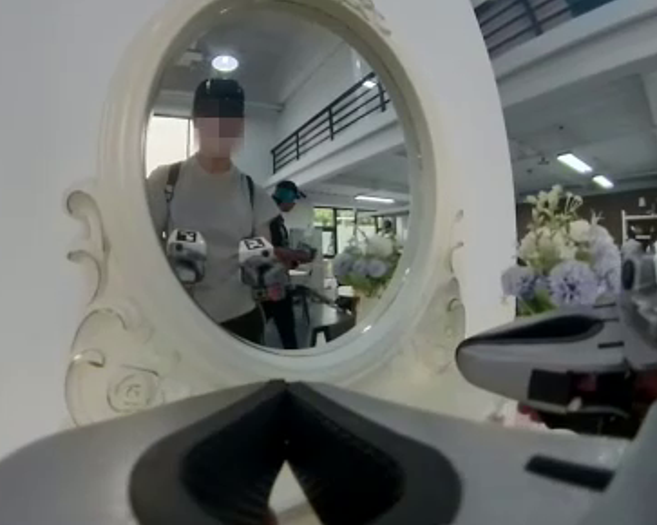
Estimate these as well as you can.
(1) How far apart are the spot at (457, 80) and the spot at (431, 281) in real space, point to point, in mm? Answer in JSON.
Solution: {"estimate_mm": 479}
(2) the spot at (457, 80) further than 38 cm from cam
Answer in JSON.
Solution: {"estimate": true}
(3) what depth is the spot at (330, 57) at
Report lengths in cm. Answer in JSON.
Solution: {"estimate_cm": 39.0}
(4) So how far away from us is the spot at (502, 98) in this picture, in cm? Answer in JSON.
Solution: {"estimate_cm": 225.6}
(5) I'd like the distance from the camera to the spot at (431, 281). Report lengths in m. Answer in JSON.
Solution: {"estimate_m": 0.468}
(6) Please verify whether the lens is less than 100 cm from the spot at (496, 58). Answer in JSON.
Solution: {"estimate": false}
